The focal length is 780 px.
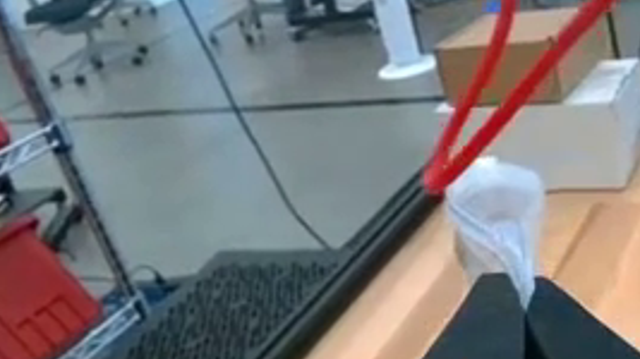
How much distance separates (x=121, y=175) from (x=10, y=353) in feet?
7.762

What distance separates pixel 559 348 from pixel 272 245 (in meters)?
2.444

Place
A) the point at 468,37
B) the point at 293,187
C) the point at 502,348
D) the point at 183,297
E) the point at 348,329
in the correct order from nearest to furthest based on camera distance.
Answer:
the point at 502,348, the point at 348,329, the point at 468,37, the point at 183,297, the point at 293,187

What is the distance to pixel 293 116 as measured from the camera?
3663 mm

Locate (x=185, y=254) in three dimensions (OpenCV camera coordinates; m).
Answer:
(-0.423, 0.246, 2.633)

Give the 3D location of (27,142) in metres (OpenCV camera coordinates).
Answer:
(-0.437, -0.056, 1.271)

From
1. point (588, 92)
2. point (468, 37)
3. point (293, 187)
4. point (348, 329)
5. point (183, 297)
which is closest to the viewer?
point (348, 329)

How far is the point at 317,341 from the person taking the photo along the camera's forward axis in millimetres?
551

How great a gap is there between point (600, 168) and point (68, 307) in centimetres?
100.3

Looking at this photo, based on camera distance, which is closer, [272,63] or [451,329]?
[451,329]

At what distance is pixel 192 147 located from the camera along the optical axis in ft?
12.069

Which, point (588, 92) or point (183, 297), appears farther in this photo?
point (183, 297)

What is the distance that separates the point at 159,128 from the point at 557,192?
3.636m

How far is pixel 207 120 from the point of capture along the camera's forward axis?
401.6 centimetres

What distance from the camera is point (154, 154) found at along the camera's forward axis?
3.766 m

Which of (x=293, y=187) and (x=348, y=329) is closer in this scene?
(x=348, y=329)

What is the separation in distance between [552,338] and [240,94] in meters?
4.073

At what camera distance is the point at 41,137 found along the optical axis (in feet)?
4.200

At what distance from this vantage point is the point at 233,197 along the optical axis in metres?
2.976

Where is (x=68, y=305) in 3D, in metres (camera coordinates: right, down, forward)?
(-0.404, 0.207, 1.356)

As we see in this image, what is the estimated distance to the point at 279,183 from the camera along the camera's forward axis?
293.4 centimetres

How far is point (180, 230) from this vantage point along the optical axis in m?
2.837

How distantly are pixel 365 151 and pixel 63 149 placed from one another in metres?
1.798
